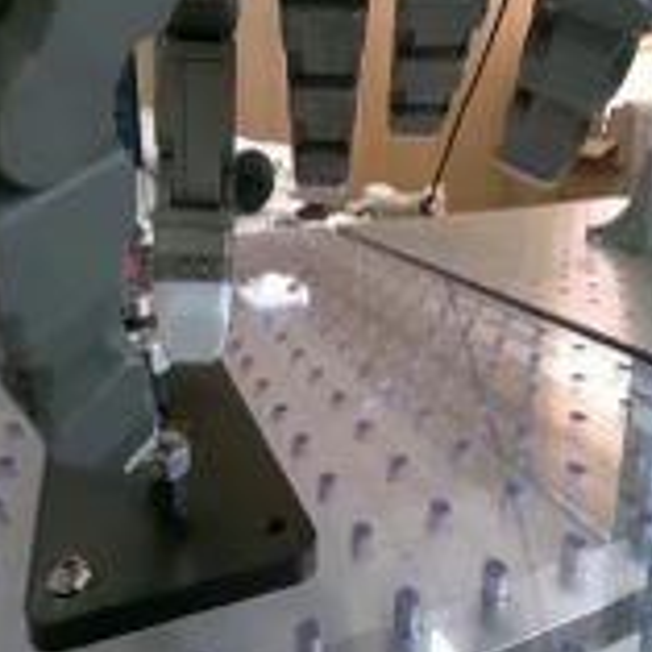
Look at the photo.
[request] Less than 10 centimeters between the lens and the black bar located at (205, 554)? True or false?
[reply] False
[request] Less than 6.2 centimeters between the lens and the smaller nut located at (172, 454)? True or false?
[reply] False
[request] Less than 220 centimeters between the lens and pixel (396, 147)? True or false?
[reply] False
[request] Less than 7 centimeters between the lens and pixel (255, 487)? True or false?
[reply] False
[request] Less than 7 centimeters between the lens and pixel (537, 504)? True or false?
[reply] False
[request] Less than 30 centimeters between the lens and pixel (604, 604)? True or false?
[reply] True
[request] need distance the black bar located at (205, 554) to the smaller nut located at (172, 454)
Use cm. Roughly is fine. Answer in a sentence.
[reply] The black bar located at (205, 554) and the smaller nut located at (172, 454) sit about 2 centimeters from each other.
